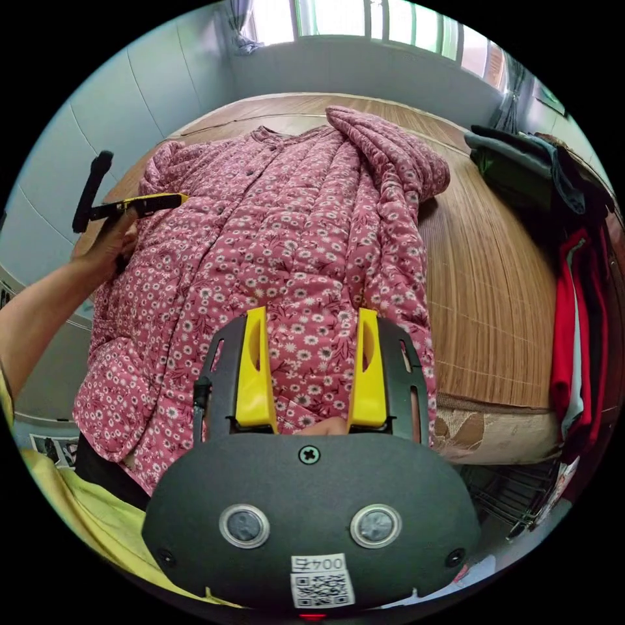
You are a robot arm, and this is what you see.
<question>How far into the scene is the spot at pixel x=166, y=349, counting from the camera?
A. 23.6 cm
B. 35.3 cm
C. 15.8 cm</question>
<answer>C. 15.8 cm</answer>
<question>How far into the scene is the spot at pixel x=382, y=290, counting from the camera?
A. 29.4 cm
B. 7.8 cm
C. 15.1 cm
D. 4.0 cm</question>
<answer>C. 15.1 cm</answer>
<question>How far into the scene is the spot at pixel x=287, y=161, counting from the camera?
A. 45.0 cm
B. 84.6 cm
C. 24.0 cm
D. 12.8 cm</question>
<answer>C. 24.0 cm</answer>
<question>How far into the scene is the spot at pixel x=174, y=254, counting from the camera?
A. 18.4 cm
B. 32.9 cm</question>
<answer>A. 18.4 cm</answer>
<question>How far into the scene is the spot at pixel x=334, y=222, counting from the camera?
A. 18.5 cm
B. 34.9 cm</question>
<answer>A. 18.5 cm</answer>
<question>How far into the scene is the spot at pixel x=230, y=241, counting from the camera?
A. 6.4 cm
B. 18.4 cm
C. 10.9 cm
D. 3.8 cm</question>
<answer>B. 18.4 cm</answer>
